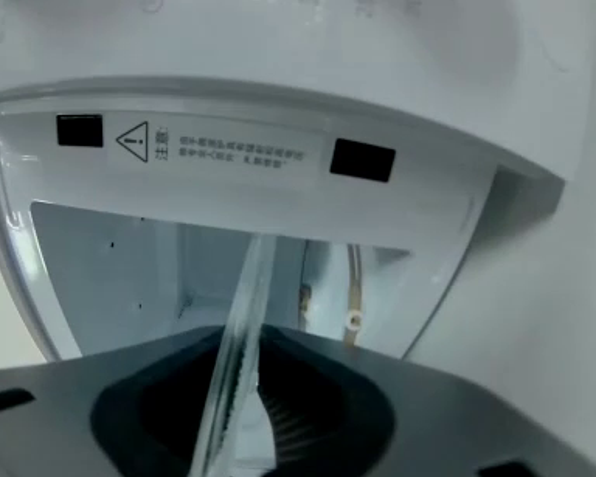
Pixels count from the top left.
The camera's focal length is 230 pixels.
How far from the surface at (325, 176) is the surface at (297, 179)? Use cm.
0.9 cm

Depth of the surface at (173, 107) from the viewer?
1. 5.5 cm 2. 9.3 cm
1.

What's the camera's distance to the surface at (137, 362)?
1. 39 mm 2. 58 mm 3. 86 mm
2.

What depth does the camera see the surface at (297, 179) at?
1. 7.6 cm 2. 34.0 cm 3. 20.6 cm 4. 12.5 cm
1.

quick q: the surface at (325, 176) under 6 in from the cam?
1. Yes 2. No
1.

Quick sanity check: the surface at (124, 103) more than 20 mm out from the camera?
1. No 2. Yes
2.

